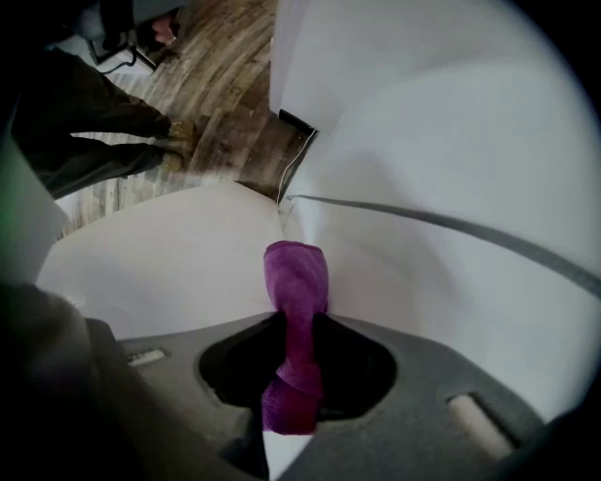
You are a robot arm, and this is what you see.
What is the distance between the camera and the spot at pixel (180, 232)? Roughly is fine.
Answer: 15 centimetres.
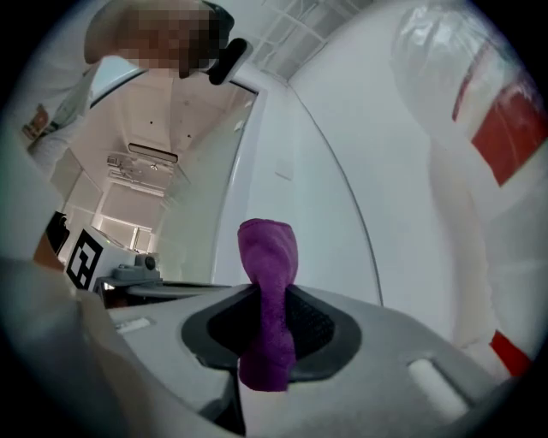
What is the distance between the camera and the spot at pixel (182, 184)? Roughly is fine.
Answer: 75 centimetres.
